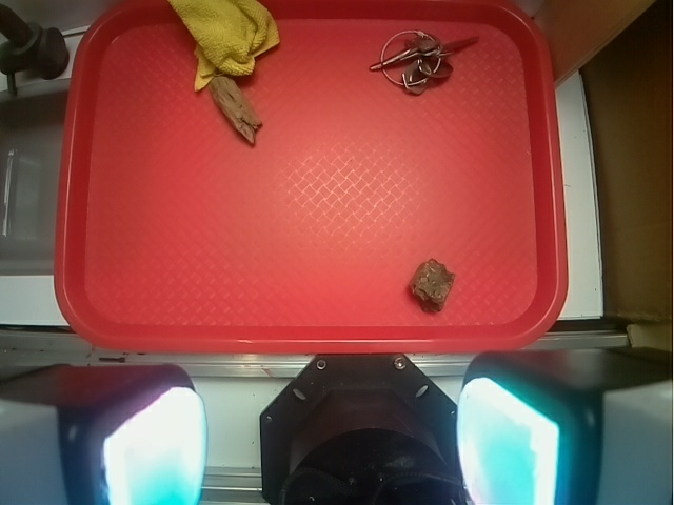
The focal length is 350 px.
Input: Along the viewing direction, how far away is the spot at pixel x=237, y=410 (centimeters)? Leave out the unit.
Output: 27.8
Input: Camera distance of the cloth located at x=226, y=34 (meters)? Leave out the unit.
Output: 0.265
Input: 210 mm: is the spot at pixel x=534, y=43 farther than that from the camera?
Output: yes
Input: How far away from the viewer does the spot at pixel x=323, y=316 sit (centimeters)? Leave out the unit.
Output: 28.1
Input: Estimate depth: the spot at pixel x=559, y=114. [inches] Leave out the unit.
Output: 11.3
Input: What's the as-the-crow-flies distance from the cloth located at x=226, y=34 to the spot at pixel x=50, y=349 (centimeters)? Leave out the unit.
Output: 30.6
